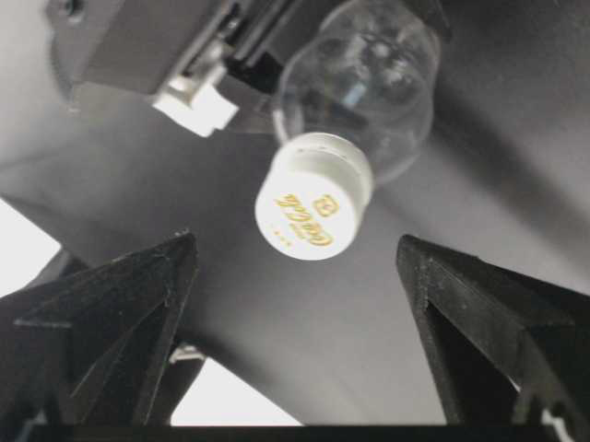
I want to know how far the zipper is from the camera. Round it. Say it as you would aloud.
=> No zipper in view.
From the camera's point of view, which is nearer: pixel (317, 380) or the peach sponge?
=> Not in frame.
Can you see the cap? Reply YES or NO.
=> YES.
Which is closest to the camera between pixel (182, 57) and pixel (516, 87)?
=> Pixel (182, 57).
